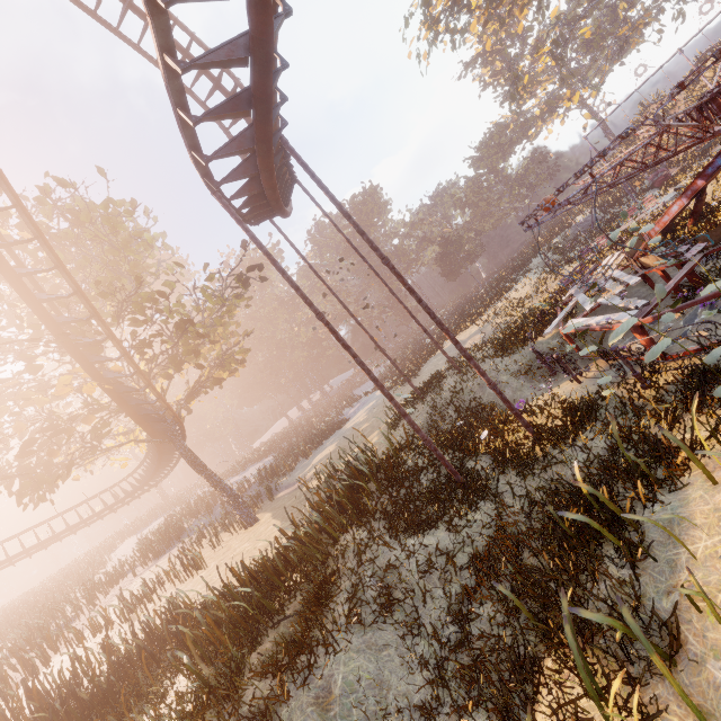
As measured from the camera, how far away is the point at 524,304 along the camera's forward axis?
20078 millimetres

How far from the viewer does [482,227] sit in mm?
66750

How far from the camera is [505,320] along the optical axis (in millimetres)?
20812

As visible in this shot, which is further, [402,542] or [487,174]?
[487,174]

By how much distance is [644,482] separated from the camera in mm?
5492

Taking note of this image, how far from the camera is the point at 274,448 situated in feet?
143

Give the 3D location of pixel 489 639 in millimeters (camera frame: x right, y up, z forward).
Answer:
(1873, -4048, 5234)

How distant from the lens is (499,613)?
5695 millimetres

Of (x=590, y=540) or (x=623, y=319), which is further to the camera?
(x=623, y=319)

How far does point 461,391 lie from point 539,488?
24.5 ft

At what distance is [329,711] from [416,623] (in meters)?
1.81

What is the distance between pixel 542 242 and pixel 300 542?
39.3 meters

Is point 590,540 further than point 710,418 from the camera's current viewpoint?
No

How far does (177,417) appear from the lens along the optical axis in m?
17.6

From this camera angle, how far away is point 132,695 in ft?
29.6

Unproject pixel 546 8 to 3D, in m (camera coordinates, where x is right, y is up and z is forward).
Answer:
(14.55, 27.48, 28.14)

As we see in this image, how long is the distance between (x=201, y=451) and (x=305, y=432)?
22.6 meters

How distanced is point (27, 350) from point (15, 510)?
76.8 meters

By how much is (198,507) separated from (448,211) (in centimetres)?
6590

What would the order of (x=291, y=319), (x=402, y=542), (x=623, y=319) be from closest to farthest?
(x=402, y=542), (x=623, y=319), (x=291, y=319)

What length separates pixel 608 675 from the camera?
3.68m

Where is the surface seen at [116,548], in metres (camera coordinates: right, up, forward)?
(-26.13, -20.10, 38.62)

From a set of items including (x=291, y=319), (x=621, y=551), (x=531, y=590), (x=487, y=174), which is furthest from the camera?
(x=291, y=319)
